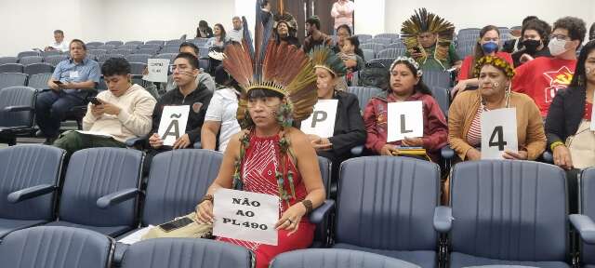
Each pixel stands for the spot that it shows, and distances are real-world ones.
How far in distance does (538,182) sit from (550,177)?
0.06m

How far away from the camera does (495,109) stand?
314cm

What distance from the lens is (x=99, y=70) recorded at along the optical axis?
22.1 feet

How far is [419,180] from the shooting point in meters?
2.64

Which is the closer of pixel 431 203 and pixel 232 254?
pixel 232 254

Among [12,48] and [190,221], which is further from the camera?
[12,48]

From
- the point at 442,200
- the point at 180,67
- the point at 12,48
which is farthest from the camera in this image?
the point at 12,48

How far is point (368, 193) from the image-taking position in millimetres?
2672

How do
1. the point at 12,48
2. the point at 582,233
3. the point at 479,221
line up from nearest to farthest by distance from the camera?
the point at 582,233 → the point at 479,221 → the point at 12,48

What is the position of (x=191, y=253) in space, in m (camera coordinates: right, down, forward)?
(-0.35, 0.40, 1.79)

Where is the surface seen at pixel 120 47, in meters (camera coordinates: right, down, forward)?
(-4.16, -2.02, 12.63)

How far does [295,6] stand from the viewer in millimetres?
13641

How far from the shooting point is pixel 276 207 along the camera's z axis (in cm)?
216

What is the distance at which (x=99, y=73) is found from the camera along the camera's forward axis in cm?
664

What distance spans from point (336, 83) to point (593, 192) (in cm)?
188

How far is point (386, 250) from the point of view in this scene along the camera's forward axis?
2574 millimetres

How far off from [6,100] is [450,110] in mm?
4709

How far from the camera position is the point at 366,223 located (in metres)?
2.63

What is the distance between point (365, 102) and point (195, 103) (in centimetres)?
147

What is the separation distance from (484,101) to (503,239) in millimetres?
1126

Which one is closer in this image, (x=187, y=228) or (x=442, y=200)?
(x=187, y=228)

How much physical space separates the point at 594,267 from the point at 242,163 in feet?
5.35

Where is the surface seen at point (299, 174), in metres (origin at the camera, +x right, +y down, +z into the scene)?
(0.01, 0.19, 2.55)
